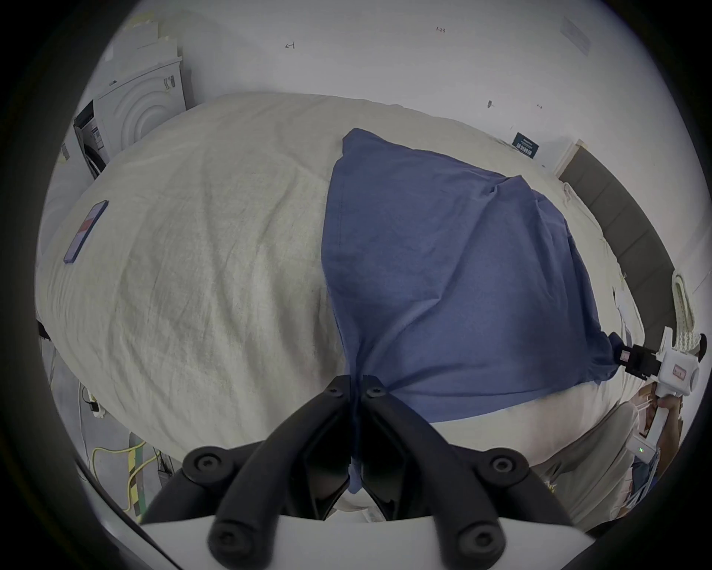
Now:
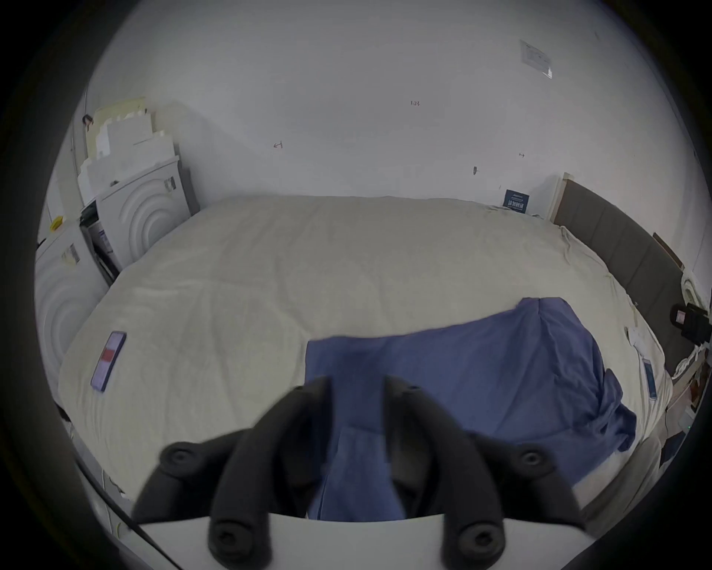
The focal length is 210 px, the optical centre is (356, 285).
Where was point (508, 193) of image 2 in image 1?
[519, 136]
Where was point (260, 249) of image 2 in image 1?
[261, 119]
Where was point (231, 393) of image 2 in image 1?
[210, 215]
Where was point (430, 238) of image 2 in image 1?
[436, 136]
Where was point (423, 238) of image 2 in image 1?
[429, 134]
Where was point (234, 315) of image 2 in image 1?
[227, 158]
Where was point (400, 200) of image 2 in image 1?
[408, 109]
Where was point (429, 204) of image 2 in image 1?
[438, 119]
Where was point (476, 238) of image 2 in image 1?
[481, 151]
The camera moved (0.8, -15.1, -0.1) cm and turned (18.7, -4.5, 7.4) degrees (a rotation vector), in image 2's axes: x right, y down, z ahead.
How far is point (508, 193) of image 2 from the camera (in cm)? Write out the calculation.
Same point in image 1: (519, 136)
Lens distortion: too large to triangulate
Depth ≈ 88.8 cm
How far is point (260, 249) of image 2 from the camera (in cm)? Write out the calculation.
Same point in image 1: (261, 119)
Lens distortion: too large to triangulate
Depth ≈ 53.8 cm
